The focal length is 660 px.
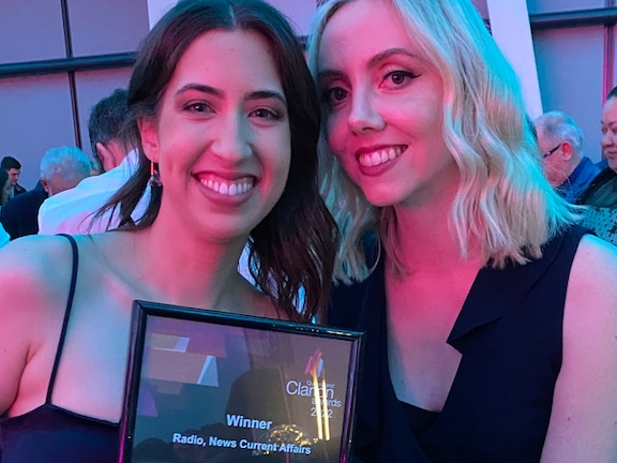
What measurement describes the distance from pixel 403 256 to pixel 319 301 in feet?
0.94

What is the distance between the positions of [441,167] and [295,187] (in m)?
0.36

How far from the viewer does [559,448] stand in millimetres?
1388

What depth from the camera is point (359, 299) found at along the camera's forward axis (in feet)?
5.88

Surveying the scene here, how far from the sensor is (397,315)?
1715 millimetres

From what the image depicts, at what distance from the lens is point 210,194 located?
1322 millimetres

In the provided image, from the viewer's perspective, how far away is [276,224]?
1653 mm

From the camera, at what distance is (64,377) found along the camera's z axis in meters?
1.22

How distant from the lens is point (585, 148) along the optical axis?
10.1 metres

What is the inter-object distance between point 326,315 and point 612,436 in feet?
2.30

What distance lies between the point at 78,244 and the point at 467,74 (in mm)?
958

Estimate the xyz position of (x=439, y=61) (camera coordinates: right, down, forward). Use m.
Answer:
(0.30, -0.38, 1.52)

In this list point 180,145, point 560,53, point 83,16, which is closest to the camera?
point 180,145

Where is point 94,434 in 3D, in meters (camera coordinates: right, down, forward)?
(-0.39, 0.37, 1.19)

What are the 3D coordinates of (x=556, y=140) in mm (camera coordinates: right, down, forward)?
(1875, -683, 5039)

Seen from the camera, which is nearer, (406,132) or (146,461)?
(146,461)

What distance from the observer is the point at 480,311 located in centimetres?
152

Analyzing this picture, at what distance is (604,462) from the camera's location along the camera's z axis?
1.39 metres

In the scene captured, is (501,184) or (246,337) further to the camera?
(501,184)

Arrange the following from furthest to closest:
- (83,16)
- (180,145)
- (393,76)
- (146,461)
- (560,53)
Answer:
(83,16) → (560,53) → (393,76) → (180,145) → (146,461)

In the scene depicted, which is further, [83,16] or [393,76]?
[83,16]

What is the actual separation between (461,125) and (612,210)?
2307 millimetres

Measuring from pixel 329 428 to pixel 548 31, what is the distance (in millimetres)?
10419
